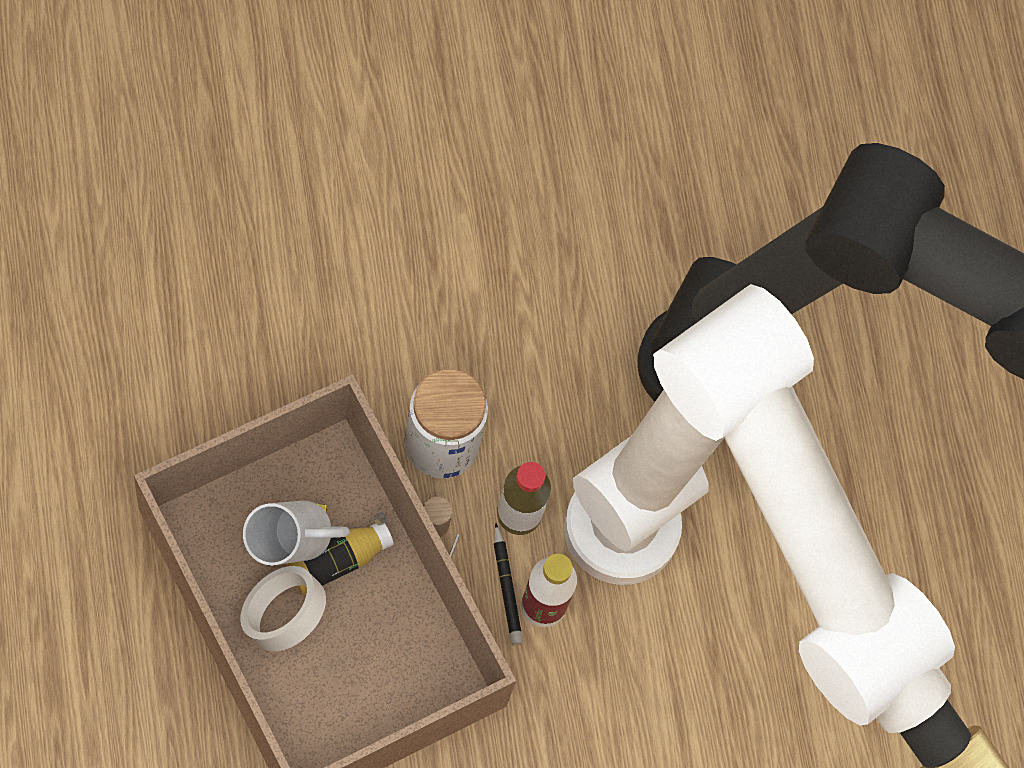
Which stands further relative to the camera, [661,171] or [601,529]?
[661,171]

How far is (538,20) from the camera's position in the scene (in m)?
3.247

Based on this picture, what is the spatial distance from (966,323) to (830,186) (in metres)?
0.228

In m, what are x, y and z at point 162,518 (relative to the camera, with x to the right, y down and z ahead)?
(-0.369, 0.142, 2.873)

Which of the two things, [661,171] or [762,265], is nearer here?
[762,265]

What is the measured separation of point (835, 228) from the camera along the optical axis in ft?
8.349

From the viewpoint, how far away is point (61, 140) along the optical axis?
3.140 m

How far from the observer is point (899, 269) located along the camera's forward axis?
2.552 meters

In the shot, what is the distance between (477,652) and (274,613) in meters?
0.228

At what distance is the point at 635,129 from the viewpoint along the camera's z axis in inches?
126.36

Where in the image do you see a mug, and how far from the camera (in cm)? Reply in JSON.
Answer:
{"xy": [288, 532], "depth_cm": 295.0}

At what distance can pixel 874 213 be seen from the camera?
2544 millimetres

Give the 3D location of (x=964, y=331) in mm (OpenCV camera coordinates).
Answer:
(526, -61, 3159)

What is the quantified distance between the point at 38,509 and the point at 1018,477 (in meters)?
1.105

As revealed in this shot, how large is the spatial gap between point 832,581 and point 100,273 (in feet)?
3.361

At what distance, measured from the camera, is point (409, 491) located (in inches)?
114.46

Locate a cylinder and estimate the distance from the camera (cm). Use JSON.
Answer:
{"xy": [439, 513], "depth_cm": 297.3}

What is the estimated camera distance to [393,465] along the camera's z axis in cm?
291.6

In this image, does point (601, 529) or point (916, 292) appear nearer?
point (601, 529)
